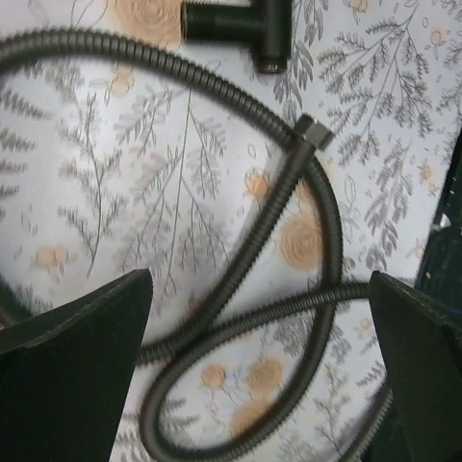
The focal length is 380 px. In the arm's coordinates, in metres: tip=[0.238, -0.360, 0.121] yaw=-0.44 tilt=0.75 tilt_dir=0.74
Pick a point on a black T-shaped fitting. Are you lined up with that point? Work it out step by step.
Black T-shaped fitting: at (238, 19)
Going straight down, the gripper lands at: (208, 232)
Offset right in the picture ≈ 0.014 m
Offset up in the picture ≈ 0.121 m
Picture right, in the arm's axes = (cos(yaw), sin(yaw)) = (cos(-0.44), sin(-0.44)) = (0.905, -0.426)
Picture up, in the arm's axes = (-sin(yaw), cos(yaw)) = (0.426, 0.905)
Move = offset right × picture right + offset up × picture up = 0.014 × (0.905, -0.426) + 0.121 × (0.426, 0.905) = (0.064, 0.104) m
New position = tip + move = (0.238, -0.360) + (0.064, 0.104) = (0.302, -0.256) m
Length of the move = √(0.064² + 0.104²) = 0.122 m
Lined up (within 0.02 m)? 0.122 ≥ 0.02, so no
